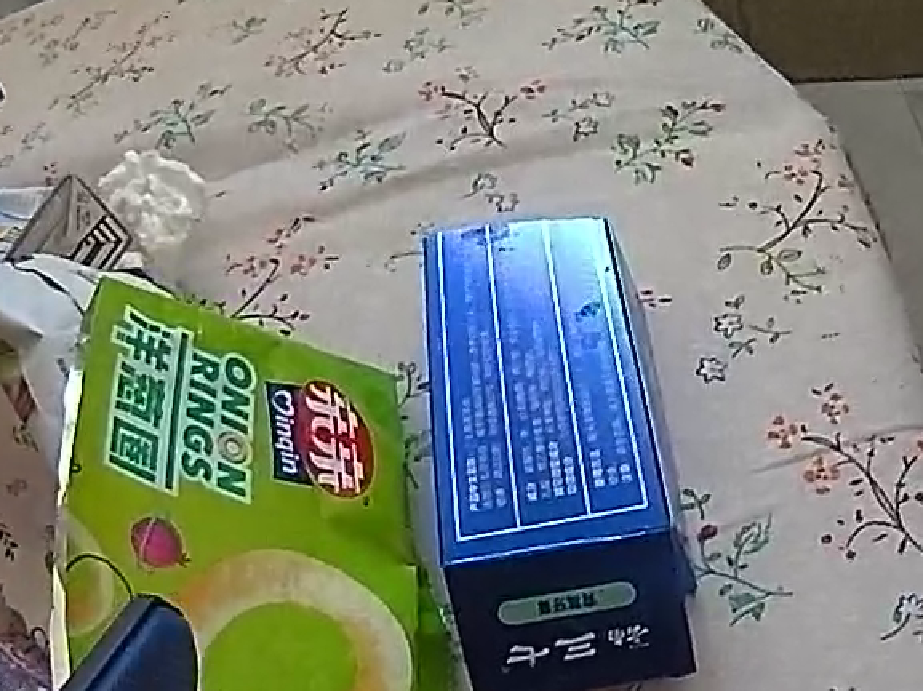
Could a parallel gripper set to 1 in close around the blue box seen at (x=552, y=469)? no
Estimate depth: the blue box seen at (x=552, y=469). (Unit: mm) 239
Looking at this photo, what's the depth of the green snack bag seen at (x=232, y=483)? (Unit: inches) 9.2
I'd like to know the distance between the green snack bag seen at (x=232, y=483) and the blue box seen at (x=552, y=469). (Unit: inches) 3.2
